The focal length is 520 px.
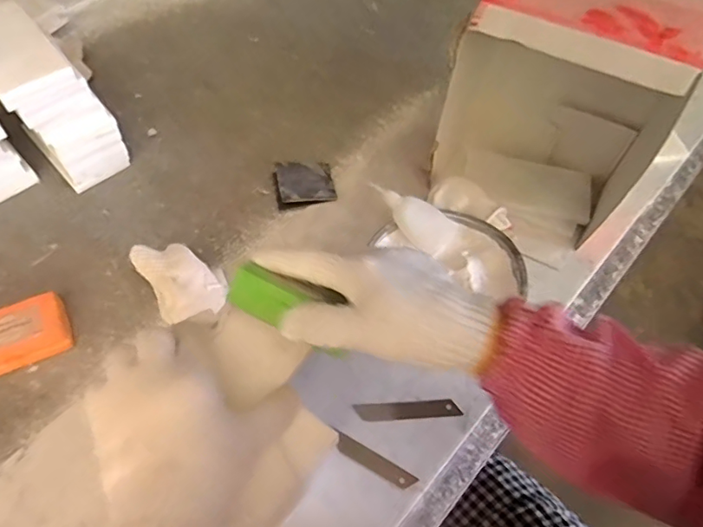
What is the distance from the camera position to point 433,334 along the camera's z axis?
1.057 ft

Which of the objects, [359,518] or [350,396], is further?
[350,396]

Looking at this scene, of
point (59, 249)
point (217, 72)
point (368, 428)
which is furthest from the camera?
point (217, 72)

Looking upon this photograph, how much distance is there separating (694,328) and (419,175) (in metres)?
1.417

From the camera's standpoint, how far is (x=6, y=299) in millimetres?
565

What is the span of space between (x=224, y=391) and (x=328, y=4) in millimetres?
780

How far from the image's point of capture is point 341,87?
2.600 feet

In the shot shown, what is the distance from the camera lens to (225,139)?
0.713m

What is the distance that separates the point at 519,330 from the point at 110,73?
2.359 ft

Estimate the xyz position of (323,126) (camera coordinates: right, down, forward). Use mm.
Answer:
(-40, -188, 742)

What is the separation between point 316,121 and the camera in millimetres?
747

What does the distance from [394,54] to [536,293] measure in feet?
1.495

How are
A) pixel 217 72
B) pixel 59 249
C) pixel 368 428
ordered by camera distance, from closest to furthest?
pixel 368 428 → pixel 59 249 → pixel 217 72

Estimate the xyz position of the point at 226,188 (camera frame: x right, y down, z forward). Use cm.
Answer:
(-15.8, -9.3, 66.3)

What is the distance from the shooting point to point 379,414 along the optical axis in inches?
19.67

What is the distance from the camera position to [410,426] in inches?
19.53

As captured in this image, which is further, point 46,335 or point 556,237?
point 556,237

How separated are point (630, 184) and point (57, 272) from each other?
617 millimetres

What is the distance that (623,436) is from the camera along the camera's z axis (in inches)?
12.86

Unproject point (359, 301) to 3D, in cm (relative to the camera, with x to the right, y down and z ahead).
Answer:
(0.5, 2.5, 33.9)

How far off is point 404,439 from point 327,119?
1.510ft

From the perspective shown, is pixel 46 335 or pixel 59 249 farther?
pixel 59 249

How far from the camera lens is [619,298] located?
5.288 feet
